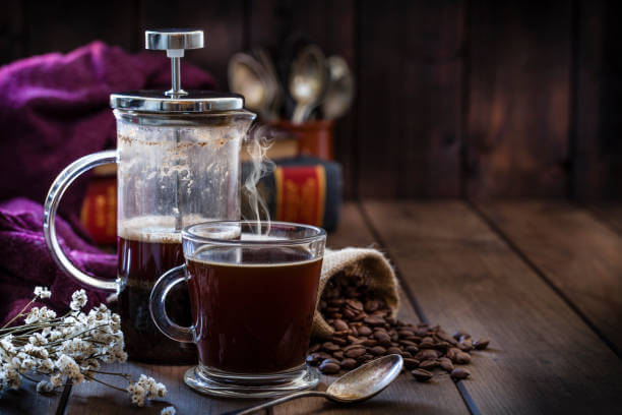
Could you estimate how far the french press lid is from the camera? Answer in centimetres. Just the number.
86.3

Where along the depth axis is the burlap sack, counting from the camera? Answer in centimetres. Just the number.
97.1

Work out how far the pile of coffee beans is from the camera's viewpoint. Answer in centimetres. Just the number.
90.3

Tell me the distance between the french press near 160,191 and the glass coffee cup near 247,304. Answer in centimetres. Just the number.
10.9

Say the depth of the glass coffee cup near 247,304. Answer in centimetres. Just the number.
81.8

